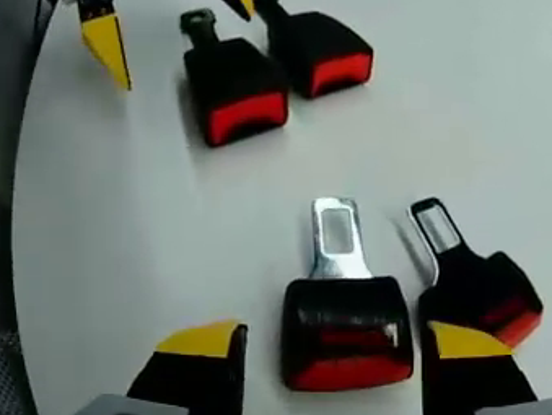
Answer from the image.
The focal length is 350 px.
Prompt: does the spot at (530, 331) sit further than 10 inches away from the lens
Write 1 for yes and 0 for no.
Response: 0

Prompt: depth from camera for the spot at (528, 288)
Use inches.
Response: Approx. 5.1 inches

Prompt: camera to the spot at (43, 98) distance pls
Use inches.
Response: Approx. 8.7 inches

